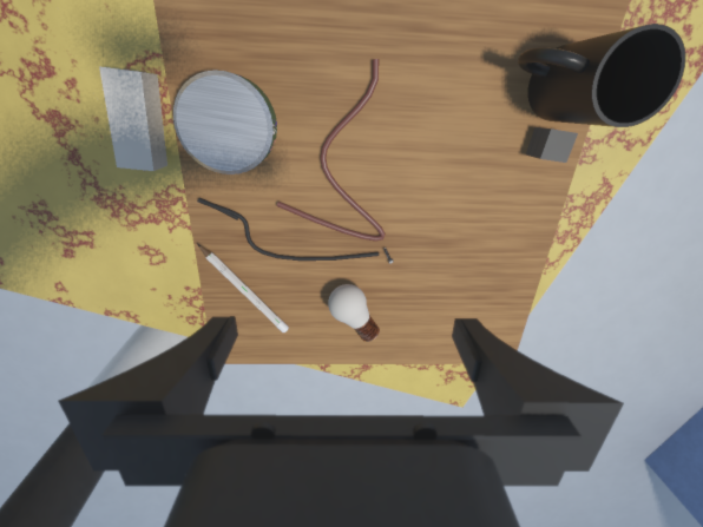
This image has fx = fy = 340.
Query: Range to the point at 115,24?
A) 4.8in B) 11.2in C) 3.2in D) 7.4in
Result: B)
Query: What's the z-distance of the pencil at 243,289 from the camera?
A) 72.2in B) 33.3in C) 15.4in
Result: C)
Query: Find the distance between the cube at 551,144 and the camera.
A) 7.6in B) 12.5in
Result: B)
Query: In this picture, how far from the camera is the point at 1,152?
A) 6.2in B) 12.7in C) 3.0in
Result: B)
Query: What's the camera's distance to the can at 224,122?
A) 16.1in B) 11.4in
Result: B)
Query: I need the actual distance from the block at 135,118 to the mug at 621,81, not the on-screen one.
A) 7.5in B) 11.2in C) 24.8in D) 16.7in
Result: D)
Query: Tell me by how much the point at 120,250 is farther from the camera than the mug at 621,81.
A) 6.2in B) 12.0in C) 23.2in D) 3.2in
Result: D)
